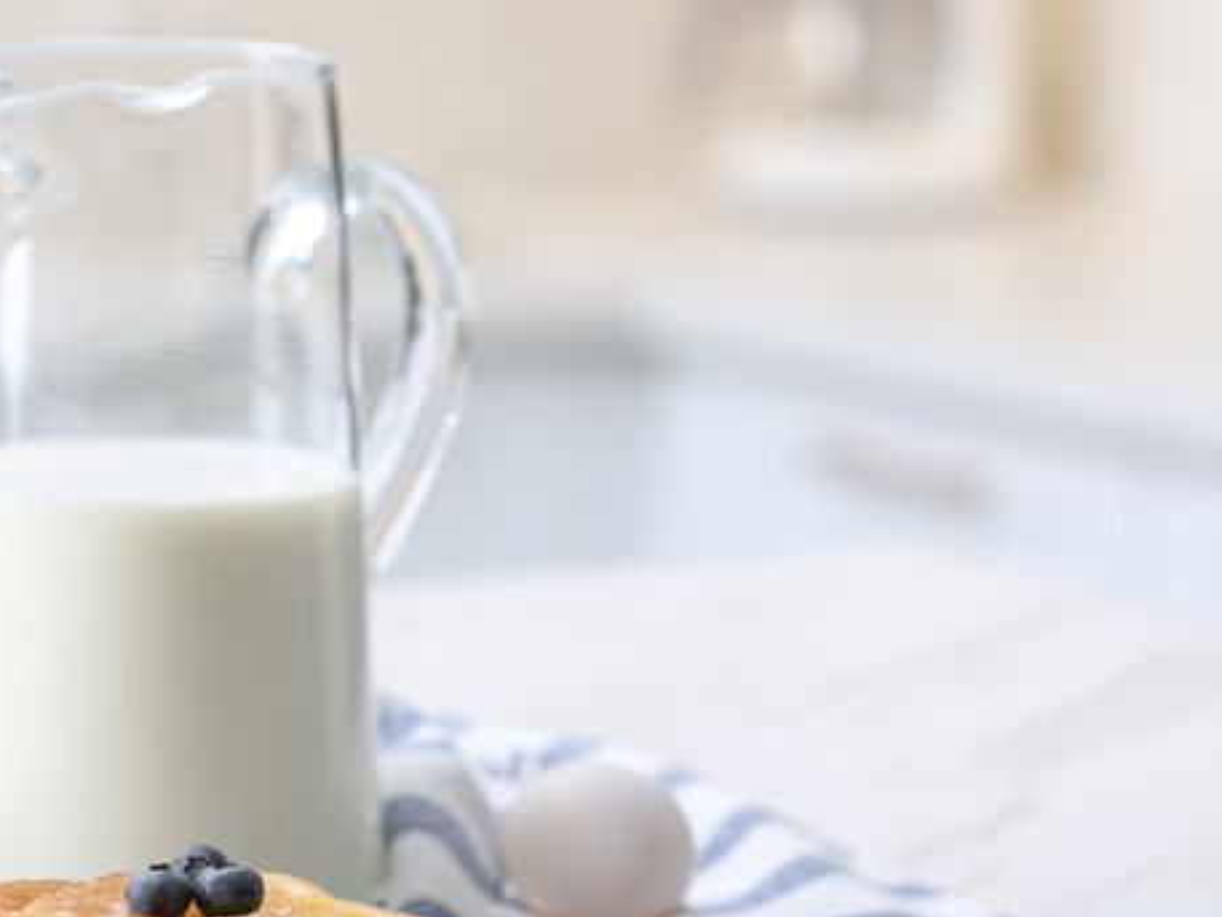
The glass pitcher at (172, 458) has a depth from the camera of 1.043 m.
